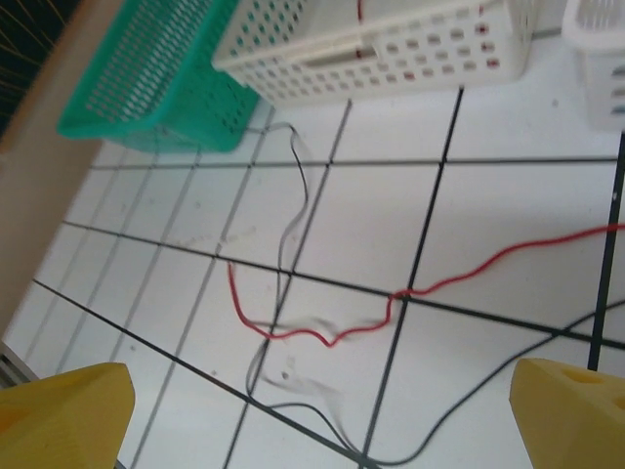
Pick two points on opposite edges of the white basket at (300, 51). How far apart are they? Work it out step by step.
Physical size ≈ 25.2 cm
Edge pixels: (216, 53), (526, 53)
Apparent size = 526 - 216 = 310 px
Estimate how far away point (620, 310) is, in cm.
18.4
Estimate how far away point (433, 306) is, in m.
0.236
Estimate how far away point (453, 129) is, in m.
0.276
